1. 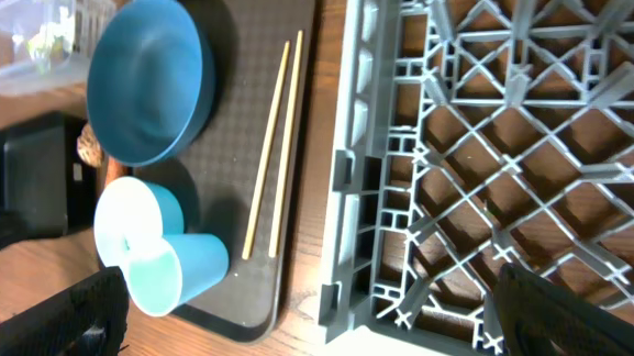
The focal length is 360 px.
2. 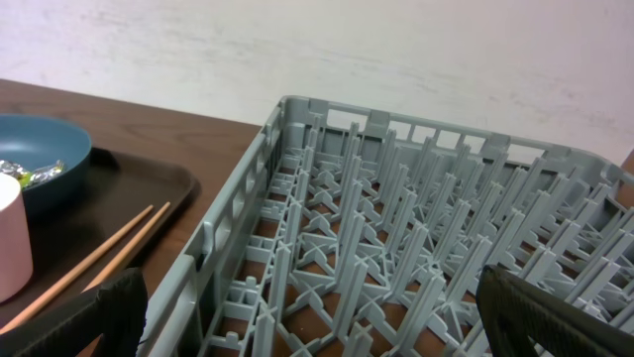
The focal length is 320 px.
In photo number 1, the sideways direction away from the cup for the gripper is right.
